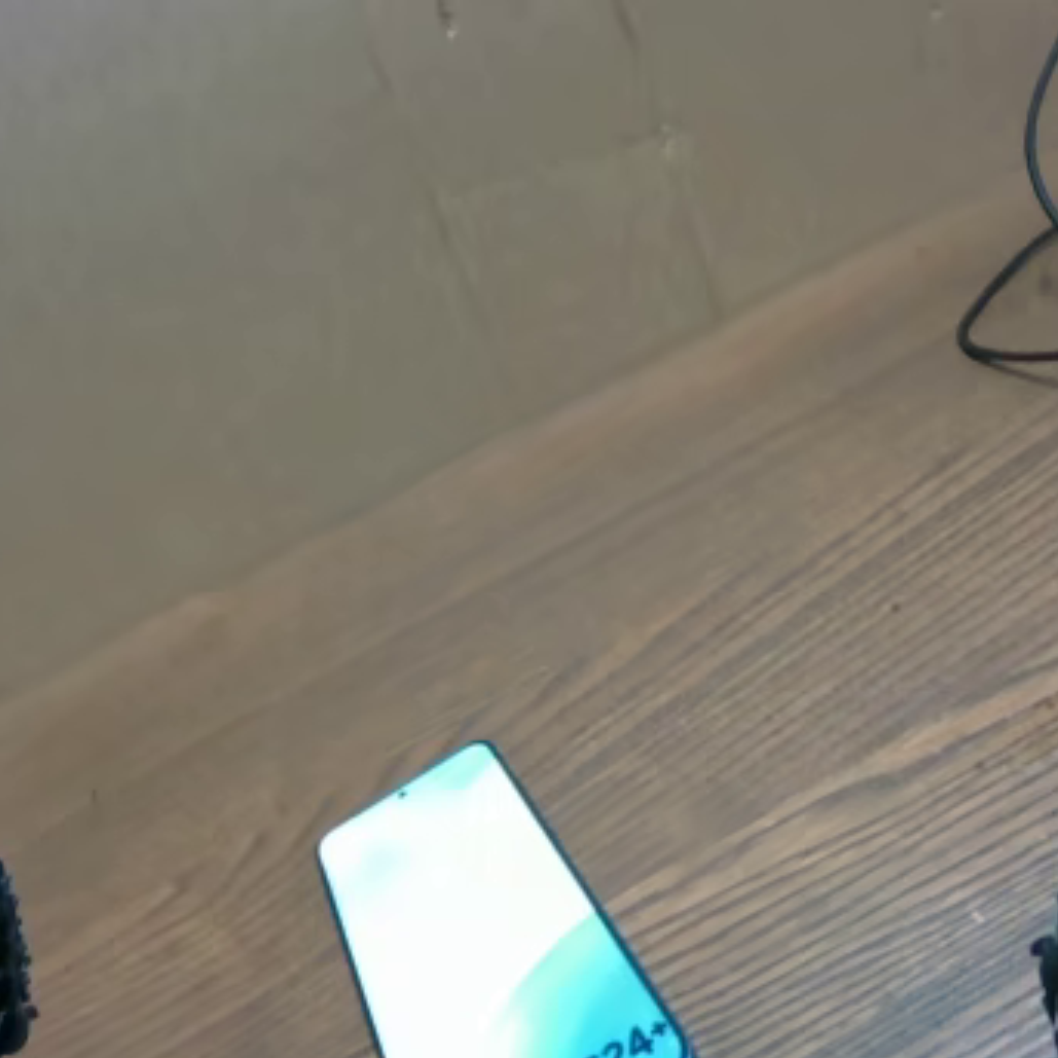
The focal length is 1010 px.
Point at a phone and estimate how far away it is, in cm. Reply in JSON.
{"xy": [519, 1016], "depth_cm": 27.0}
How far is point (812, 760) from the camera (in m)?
0.316
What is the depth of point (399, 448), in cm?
61.8
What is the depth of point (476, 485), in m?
0.583
